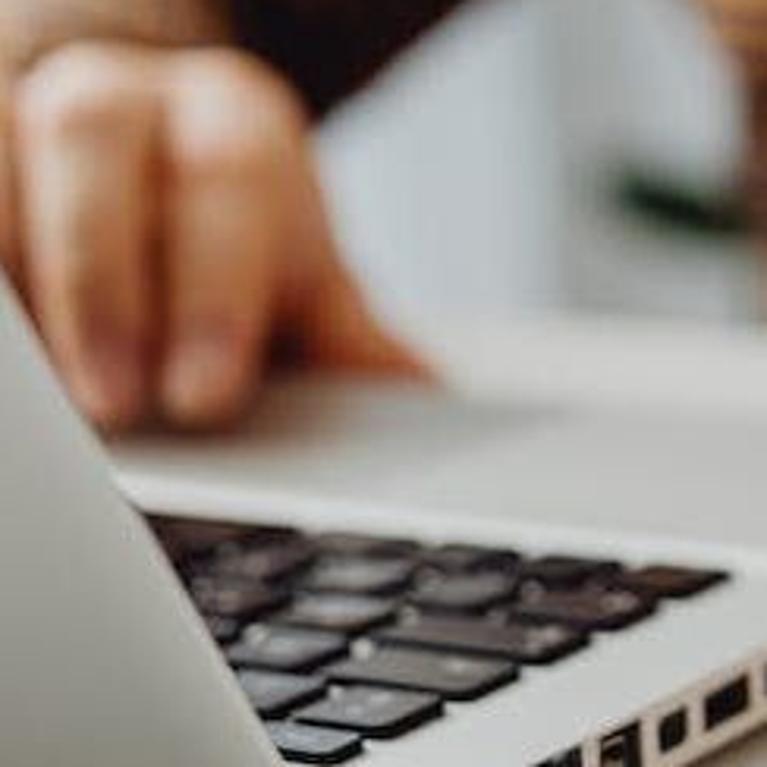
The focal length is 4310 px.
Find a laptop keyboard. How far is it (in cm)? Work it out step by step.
Pixel: (394, 623)
Endpoints: (212, 630), (721, 579)
Span in the image = √((721 − 212)² + (630 − 579)²) = 512 px
Actual span ≈ 8.7 cm
Distance from the camera = focal length × actual span ÷ span in the image = 4310 × 8.7 ÷ 512 = 73.2 cm
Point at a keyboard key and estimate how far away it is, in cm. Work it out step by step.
Pixel: (485, 636)
Endpoints: (378, 630), (583, 645)
Span in the image = √((583 − 378)² + (645 − 630)²) = 206 px
Actual span ≈ 3.4 cm
Distance from the camera = focal length × actual span ÷ span in the image = 4310 × 3.4 ÷ 206 = 71.1 cm
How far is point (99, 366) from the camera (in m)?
0.924
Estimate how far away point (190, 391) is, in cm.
91.2
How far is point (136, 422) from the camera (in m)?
0.924
